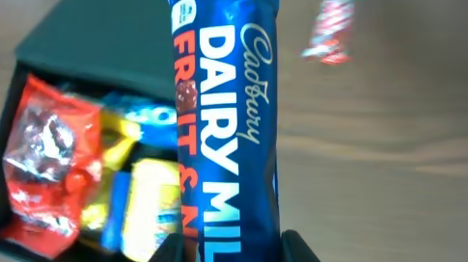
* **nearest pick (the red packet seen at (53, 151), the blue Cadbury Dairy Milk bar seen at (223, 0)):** blue Cadbury Dairy Milk bar
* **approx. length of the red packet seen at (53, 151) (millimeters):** 139
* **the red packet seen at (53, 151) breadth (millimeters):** 85
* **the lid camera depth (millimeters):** 297
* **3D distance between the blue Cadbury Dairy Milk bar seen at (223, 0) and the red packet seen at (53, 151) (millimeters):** 259
